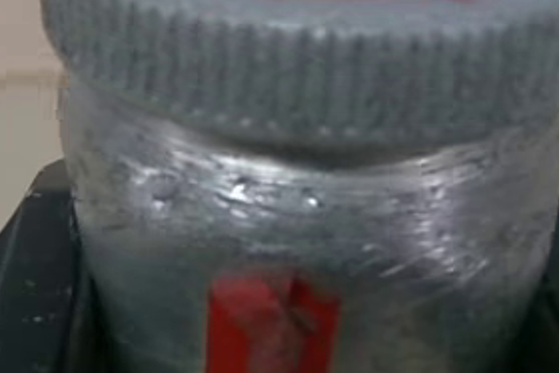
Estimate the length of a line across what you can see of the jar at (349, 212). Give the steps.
True size ~ 3.9 cm
Edges: (76, 212), (554, 212)
Apparent size = 554 - 76 = 478 px
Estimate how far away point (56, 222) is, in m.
0.074
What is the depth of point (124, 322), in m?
0.066
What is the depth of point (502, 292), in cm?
6.2
